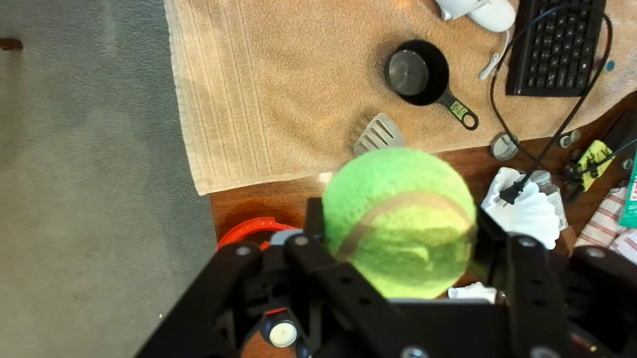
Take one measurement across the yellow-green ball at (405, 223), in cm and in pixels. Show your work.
True size ≈ 5.8 cm
Opposite edges: (324, 223), (476, 223)
Size in the image = 476 − 324 = 152 px
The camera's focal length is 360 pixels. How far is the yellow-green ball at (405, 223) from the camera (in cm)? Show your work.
Distance from the camera = focal length × true size ÷ size in the image = 360 × 5.8 ÷ 152 = 13.7 cm
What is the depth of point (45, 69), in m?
1.142
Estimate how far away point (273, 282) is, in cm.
11.5
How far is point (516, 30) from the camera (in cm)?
52.6
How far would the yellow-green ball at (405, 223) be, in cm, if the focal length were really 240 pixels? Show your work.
Distance from the camera = focal length × true size ÷ size in the image = 240 × 5.8 ÷ 152 = 9.2 cm
